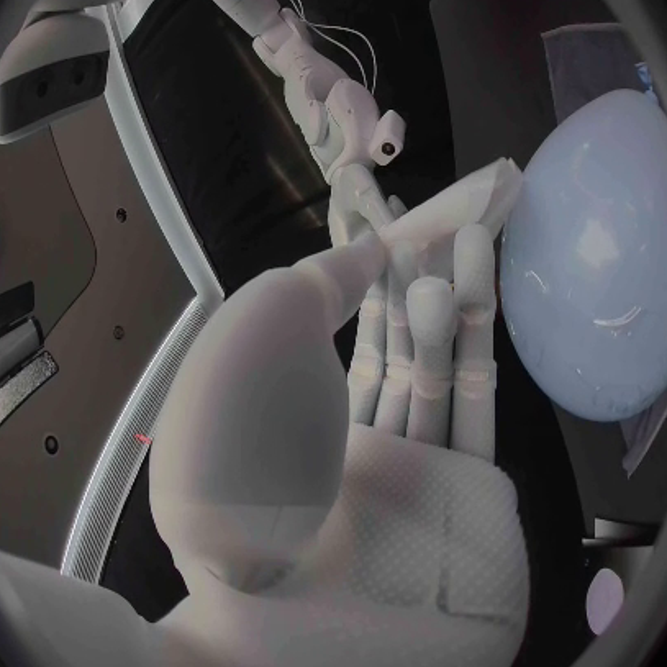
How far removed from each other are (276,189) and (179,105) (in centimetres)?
71.9

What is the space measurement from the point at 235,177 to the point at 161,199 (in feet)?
1.721

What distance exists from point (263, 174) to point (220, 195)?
31.3 cm

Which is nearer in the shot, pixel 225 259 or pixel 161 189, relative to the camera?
pixel 161 189

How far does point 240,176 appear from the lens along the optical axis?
3.446ft

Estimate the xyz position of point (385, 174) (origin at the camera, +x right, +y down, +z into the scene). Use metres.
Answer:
(0.274, -0.648, 1.008)

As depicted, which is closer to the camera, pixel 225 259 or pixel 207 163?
pixel 207 163

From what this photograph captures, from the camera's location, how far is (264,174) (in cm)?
104.4

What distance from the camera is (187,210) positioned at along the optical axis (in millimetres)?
1202

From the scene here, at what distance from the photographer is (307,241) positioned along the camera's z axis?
1.276 meters

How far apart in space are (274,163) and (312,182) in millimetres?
219

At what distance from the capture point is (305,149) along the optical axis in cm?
95.1

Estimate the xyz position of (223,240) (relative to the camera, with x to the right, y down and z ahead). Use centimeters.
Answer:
(-73.2, -49.5, 132.0)

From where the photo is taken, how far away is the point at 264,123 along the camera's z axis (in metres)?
0.875

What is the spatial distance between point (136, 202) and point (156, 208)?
0.138m

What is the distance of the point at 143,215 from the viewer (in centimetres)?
94.0

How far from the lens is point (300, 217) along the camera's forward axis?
1.187m

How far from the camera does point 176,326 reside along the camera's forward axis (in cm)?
119.5

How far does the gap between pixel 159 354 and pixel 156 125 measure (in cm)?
114.3

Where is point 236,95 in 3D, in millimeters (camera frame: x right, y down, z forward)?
(-472, -936, 783)
